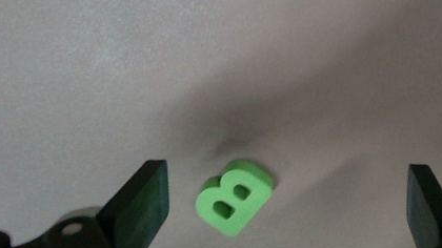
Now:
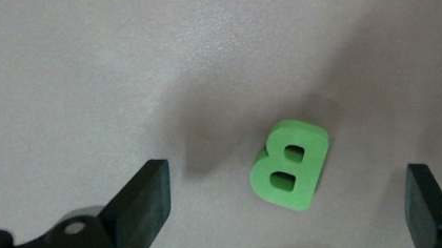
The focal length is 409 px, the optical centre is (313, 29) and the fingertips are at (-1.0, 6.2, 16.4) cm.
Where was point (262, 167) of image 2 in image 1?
[210, 193]
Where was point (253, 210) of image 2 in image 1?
[189, 224]
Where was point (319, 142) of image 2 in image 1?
[264, 189]
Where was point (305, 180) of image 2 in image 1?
[242, 214]
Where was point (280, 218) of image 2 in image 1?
[209, 236]
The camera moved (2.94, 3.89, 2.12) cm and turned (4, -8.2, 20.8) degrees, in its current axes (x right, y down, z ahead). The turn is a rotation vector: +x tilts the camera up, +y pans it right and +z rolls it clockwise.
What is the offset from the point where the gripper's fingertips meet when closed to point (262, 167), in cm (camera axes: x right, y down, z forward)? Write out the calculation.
Same point in image 1: (210, 193)
Lens distortion: small
With the camera's turn undone = (210, 193) rotated by (-4, 8.2, -20.8) degrees = (337, 240)
Shift in x = 337 − 262 = 75 px
Pixels from centre = 337 − 313 = 24 px
Depth = (focal length × move right − pixels from centre × move ahead) / shift = (409 × 2.94 − 24 × 2.12) / 75 = (1202.46 − 50.88) / 75 = 1151.58 / 75 = 15.4 cm
Right of the camera = (x − centre x) × depth / focal length = (262 − 313) × 15.4 / 409 = -1.9 cm
Down from the camera = (y − centre y) × depth / focal length = (167 − 29) × 15.4 / 409 = 5.2 cm
Offset = (right, down, depth) − fingertips = (-1.9, 5.2, 15.4) − (-1.0, 6.2, 16.4) = (-0.9, -1.0, -1.0) cm
Between the fingers? maybe
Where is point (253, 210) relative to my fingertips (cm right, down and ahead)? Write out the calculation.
Same point in image 1: (189, 224)
Lens distortion: small
With the camera's turn undone = (189, 224) rotated by (-4, 8.2, -20.8) degrees = (329, 277)
Shift in x = 329 − 253 = 76 px
Pixels from centre = 329 − 313 = 16 px
Depth = (focal length × move right − pixels from centre × move ahead) / shift = (409 × 2.94 − 16 × 2.12) / 76 = (1202.46 − 33.92) / 76 = 1168.54 / 76 = 15.4 cm
Right of the camera = (x − centre x) × depth / focal length = (253 − 313) × 15.4 / 409 = -2.3 cm
Down from the camera = (y − centre y) × depth / focal length = (210 − 29) × 15.4 / 409 = 6.8 cm
Offset = (right, down, depth) − fingertips = (-2.3, 6.8, 15.4) − (-1.0, 6.2, 16.4) = (-1.3, 0.6, -1.0) cm
Between the fingers? yes
